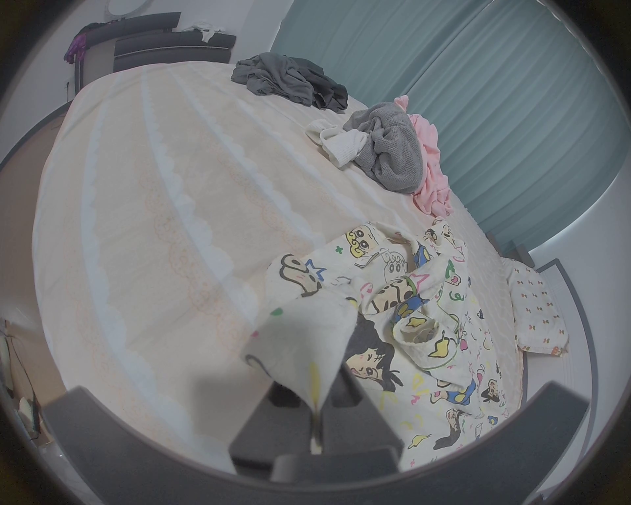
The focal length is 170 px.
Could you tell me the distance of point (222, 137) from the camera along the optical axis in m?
0.16

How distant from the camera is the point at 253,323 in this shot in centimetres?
9.4

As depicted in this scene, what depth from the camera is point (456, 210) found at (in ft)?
1.92

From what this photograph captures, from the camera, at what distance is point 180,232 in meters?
0.10

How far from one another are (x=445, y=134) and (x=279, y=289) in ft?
5.18

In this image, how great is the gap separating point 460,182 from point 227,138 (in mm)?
1568

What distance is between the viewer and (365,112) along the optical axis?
318mm

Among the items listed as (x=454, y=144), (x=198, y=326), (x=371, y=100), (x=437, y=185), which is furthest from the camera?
(x=371, y=100)

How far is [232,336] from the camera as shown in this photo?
85 mm

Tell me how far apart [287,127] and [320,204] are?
172 millimetres

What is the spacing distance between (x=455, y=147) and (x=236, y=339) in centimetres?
161.8

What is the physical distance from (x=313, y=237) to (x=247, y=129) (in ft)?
0.60

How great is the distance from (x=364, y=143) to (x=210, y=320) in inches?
12.21

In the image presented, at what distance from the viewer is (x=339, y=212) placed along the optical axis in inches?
7.25

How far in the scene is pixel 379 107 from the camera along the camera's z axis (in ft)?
0.92

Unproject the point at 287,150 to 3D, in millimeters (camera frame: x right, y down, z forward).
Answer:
(-37, -135, 205)

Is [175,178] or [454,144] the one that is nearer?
[175,178]

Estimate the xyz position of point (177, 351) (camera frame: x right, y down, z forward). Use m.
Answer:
(-0.075, 0.054, 0.069)

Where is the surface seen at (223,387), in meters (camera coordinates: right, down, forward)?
(-0.049, 0.074, 0.070)

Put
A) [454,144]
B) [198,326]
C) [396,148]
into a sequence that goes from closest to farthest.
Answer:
[198,326], [396,148], [454,144]

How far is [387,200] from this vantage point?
0.844 feet

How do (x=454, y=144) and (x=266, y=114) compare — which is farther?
(x=454, y=144)

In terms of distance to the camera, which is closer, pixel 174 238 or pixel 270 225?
pixel 174 238
